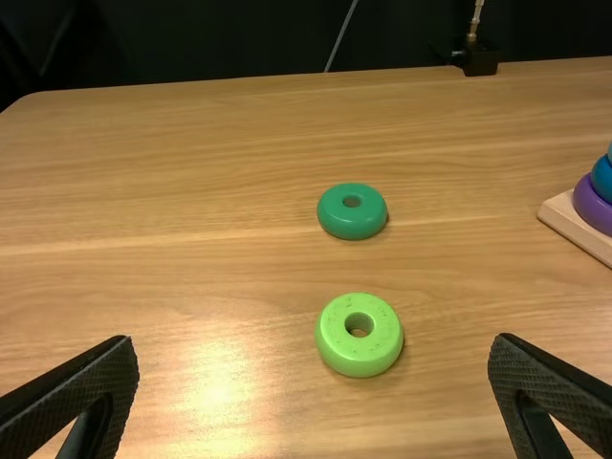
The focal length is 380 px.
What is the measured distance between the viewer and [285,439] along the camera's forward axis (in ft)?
0.638

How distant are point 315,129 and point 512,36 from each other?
0.442 m

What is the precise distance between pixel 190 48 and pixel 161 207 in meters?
0.375

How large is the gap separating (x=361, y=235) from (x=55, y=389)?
9.85 inches

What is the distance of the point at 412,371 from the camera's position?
219mm

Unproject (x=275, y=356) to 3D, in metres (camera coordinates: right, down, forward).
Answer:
(-0.020, 0.079, 0.230)

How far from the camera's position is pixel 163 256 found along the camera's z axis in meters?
0.297

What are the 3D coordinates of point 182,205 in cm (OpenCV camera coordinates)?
(-11.8, -2.1, 34.7)

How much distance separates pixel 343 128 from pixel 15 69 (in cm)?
54.6

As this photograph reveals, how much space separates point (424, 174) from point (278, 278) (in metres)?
0.185

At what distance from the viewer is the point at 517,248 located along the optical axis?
0.288 meters

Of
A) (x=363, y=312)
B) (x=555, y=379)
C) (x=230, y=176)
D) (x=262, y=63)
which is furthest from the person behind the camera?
(x=262, y=63)

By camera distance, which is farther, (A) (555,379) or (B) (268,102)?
(B) (268,102)

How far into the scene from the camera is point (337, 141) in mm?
421

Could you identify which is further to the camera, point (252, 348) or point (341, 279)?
point (341, 279)

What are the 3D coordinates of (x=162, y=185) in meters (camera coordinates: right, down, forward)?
(-0.147, -0.043, 0.372)

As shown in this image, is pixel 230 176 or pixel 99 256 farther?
pixel 230 176

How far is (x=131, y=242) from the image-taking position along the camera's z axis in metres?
0.312

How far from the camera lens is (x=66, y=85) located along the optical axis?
2.050ft

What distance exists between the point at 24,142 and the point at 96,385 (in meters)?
0.510

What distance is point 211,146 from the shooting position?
423 mm

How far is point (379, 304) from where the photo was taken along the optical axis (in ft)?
0.760

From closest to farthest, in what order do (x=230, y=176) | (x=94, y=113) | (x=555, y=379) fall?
1. (x=555, y=379)
2. (x=230, y=176)
3. (x=94, y=113)
